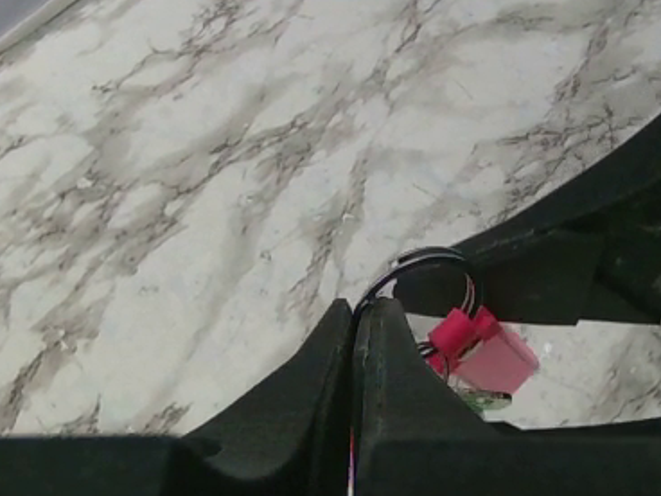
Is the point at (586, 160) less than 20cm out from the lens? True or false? False.
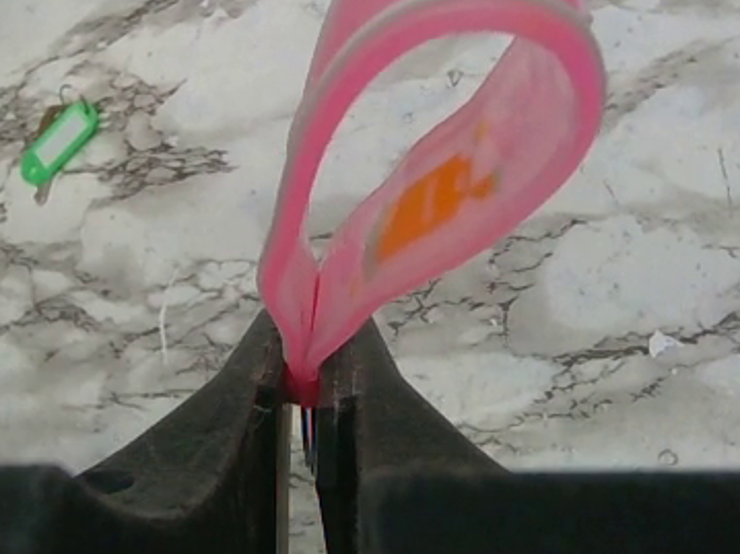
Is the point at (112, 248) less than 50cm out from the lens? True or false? True.
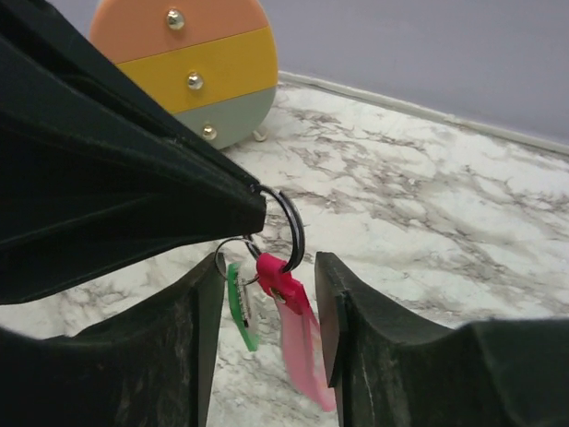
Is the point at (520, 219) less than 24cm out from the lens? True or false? False.
